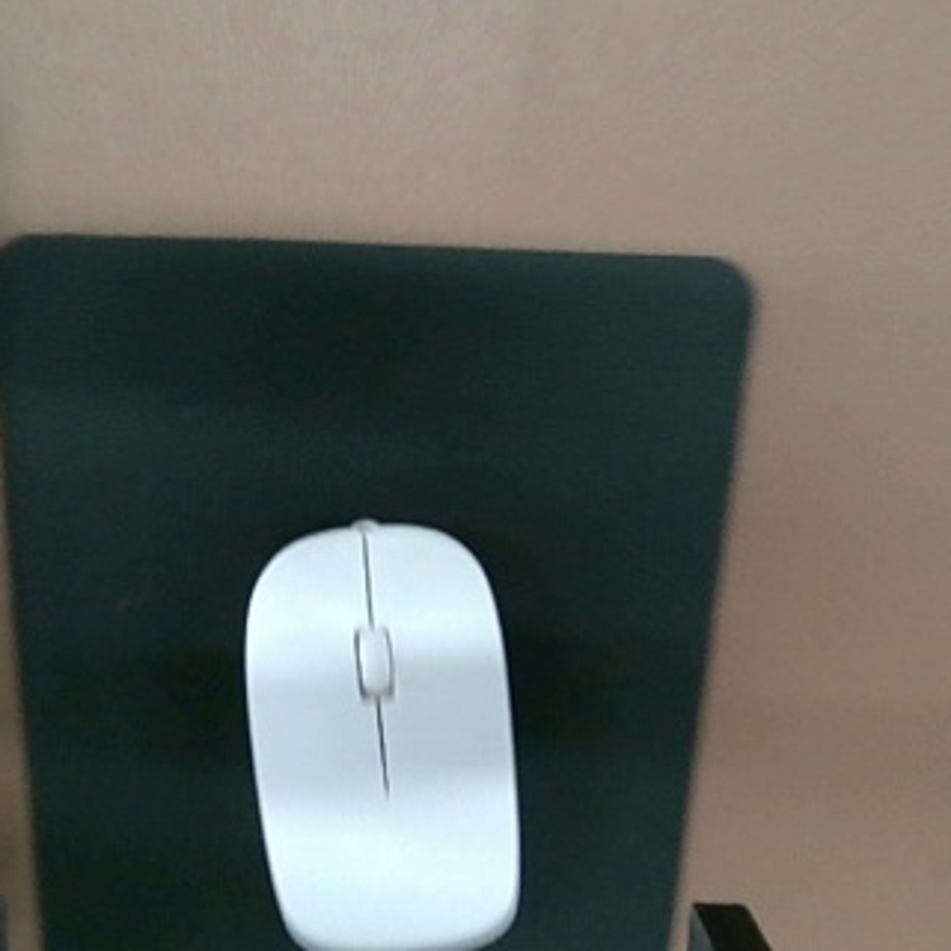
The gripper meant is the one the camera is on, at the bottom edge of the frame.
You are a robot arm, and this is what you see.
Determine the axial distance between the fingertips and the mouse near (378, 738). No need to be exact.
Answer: 8 centimeters
